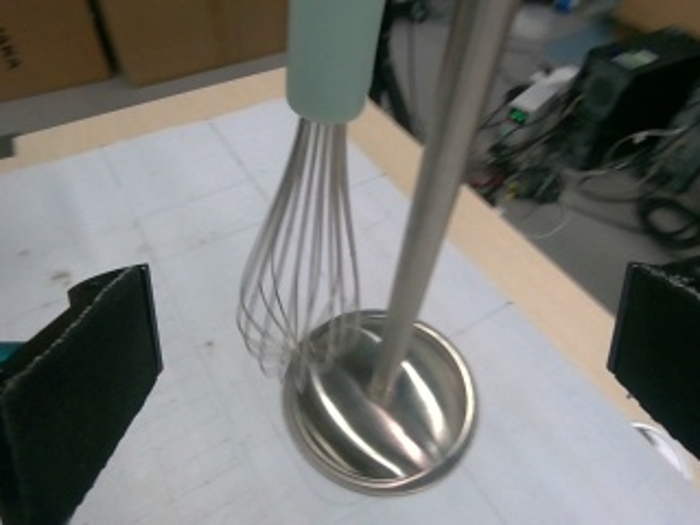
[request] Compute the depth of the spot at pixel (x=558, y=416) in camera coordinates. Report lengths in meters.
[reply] 0.361 m.
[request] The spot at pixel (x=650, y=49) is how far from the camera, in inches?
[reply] 57.7 in.
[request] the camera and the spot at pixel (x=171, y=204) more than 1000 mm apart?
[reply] No.
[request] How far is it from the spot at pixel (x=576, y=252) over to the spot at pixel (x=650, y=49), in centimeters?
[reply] 67.0 cm.
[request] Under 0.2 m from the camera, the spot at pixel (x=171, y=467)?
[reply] No.
